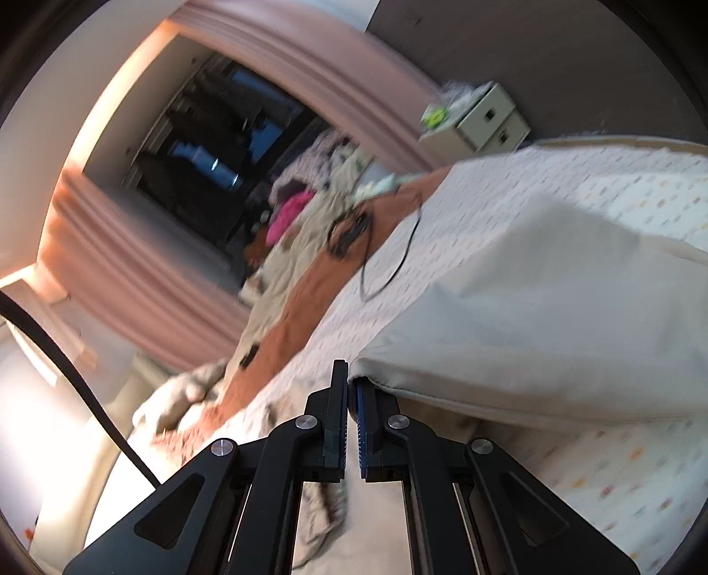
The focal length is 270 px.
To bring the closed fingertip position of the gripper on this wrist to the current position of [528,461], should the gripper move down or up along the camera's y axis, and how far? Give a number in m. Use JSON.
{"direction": "down", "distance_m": 0.078}

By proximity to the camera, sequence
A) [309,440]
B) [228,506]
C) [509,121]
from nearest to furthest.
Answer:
[228,506] → [309,440] → [509,121]

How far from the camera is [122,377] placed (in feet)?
4.308

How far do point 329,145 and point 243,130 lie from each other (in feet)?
2.103

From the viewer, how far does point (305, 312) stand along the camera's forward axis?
0.677 m

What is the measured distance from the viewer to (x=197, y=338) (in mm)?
1503

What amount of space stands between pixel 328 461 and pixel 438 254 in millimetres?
387

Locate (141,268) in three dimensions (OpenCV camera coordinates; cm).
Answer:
(-119.3, -17.6, 130.5)

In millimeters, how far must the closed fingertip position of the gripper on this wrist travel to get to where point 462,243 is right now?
314

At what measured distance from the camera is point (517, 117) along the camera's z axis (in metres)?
0.890

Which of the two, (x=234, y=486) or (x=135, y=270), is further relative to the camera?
(x=135, y=270)

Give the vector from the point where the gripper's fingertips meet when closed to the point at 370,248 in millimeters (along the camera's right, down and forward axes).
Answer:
(56, -151, 496)

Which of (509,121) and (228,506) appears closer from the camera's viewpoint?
(228,506)

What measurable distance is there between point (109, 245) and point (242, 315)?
39.25 inches

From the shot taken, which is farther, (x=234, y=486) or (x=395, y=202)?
(x=395, y=202)

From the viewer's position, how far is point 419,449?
65mm

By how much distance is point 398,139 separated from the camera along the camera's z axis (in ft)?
4.092

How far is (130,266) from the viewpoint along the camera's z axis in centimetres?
128.3

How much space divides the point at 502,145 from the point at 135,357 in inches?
98.12

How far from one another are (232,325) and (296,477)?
1557 mm

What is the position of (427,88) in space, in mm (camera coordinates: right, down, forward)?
(445, -1140, 1141)

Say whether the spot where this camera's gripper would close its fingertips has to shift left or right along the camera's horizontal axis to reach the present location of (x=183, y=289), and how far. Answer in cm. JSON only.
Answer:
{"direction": "left", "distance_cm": 91.2}

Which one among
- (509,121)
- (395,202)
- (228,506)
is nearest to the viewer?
(228,506)

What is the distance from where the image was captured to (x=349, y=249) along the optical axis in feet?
2.171

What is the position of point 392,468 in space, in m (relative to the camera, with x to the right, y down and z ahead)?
(0.013, 0.046, 0.064)

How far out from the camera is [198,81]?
1308mm

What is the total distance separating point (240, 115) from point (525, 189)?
1.835m
